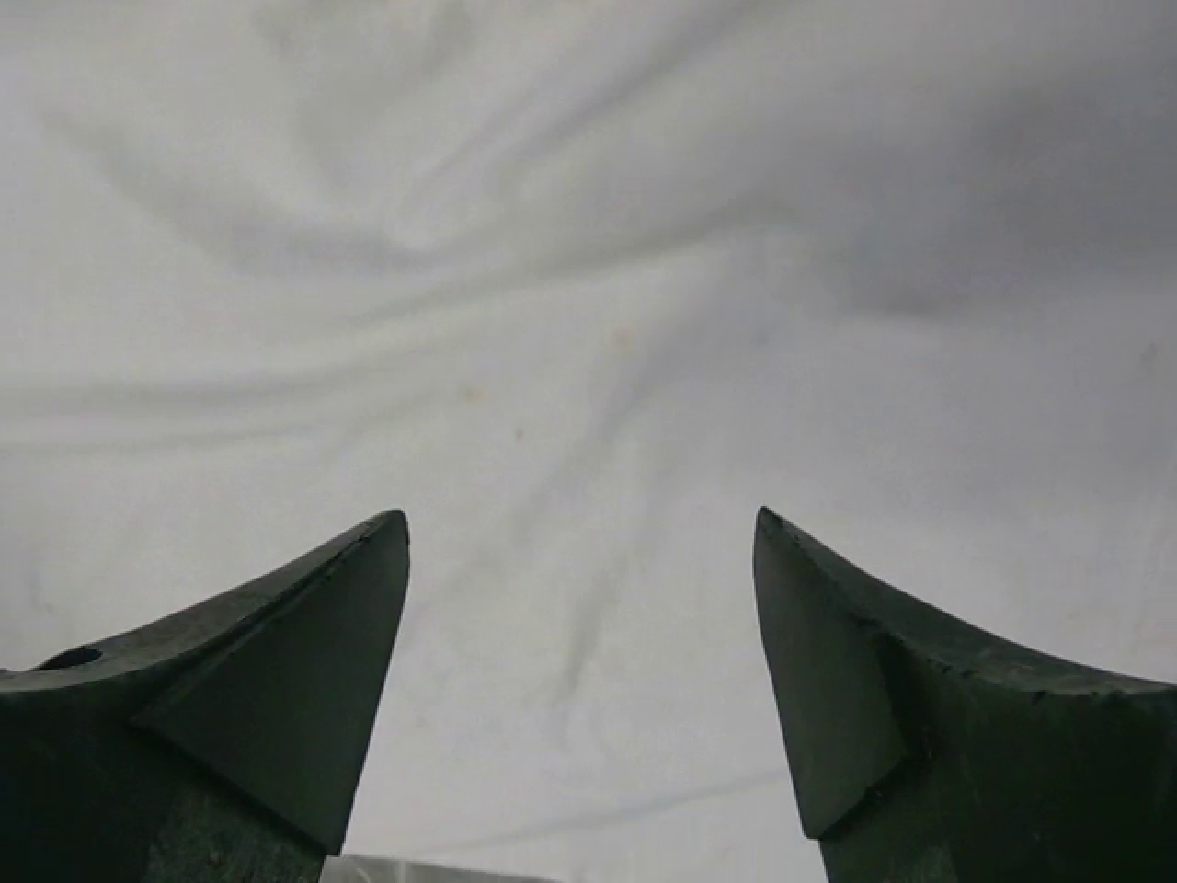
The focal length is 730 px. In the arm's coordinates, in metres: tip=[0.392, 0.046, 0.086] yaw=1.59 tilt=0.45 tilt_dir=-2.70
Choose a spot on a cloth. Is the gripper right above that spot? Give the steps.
Cloth: pixel (585, 280)
Spot straight below the gripper: (636, 392)
Gap right in the image: about -0.014 m
Gap up in the image: about 0.032 m
Image right, in the arm's axes = (cos(yaw), sin(yaw)) = (cos(1.59), sin(1.59)) = (-0.019, 1.000)
Image up, in the arm's axes = (-sin(yaw), cos(yaw)) = (-1.000, -0.019)
Move = gap right * image right + gap up * image up = -0.014 * (-0.019, 1.000) + 0.032 * (-1.000, -0.019) = (-0.032, -0.015) m
New position = tip + move = (0.392, 0.046) + (-0.032, -0.015) = (0.360, 0.031) m
Distance to move = sqrt((-0.032)^2 + (-0.015)^2) = 0.035 m
Lined up (within 0.02 m)? 0.035 >= 0.02, so no
